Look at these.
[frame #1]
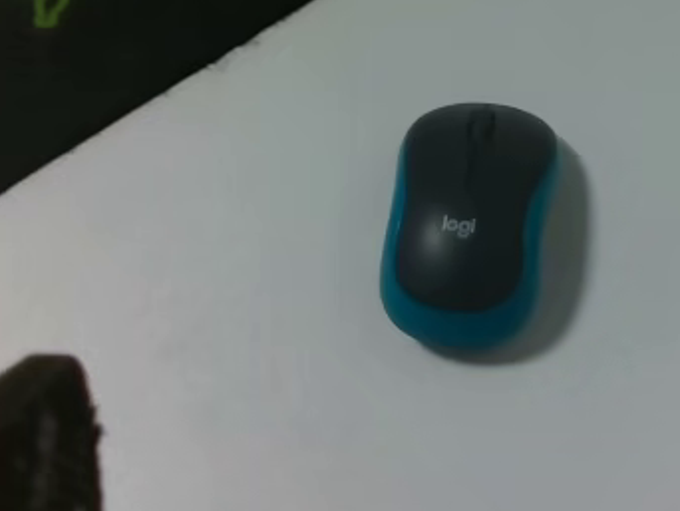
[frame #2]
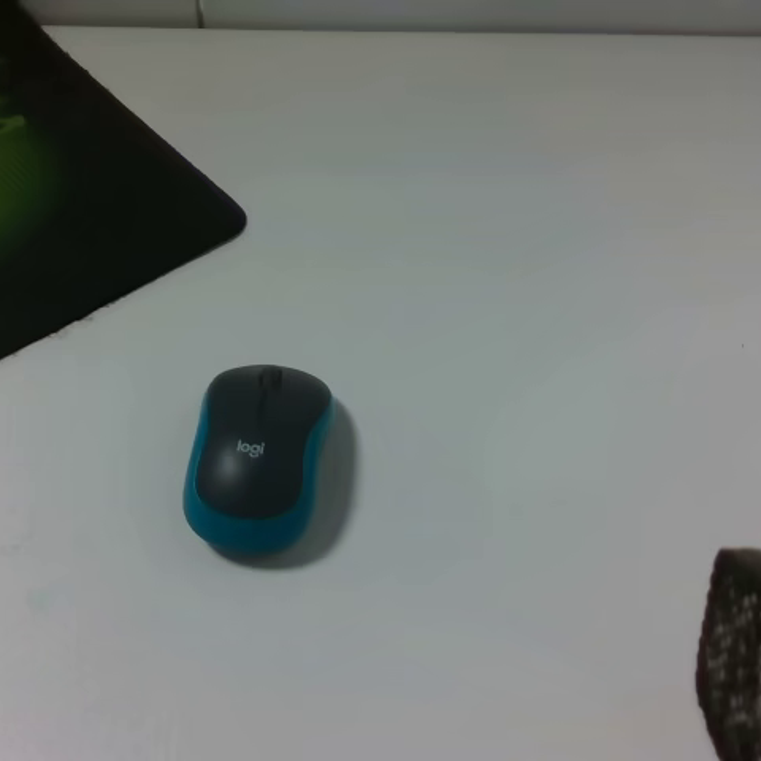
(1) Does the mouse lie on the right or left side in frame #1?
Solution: right
